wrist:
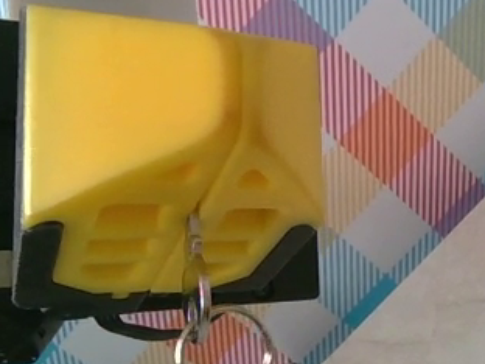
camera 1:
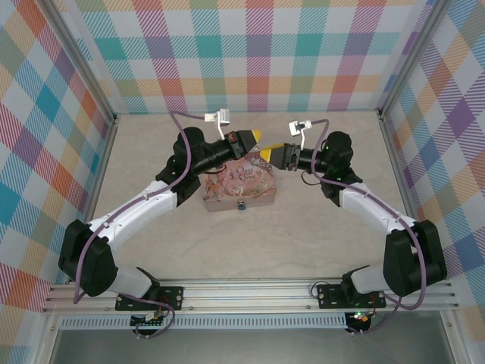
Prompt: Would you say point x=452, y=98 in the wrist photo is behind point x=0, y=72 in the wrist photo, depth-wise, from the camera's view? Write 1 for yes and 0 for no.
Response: 1

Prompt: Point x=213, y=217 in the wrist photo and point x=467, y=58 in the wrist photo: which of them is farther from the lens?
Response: point x=467, y=58 in the wrist photo

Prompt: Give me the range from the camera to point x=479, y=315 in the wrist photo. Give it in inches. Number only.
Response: 22.3

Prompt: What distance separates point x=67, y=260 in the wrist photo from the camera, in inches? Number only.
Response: 4.2

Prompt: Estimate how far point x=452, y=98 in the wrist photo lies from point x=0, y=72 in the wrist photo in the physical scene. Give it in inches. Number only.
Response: 26.6

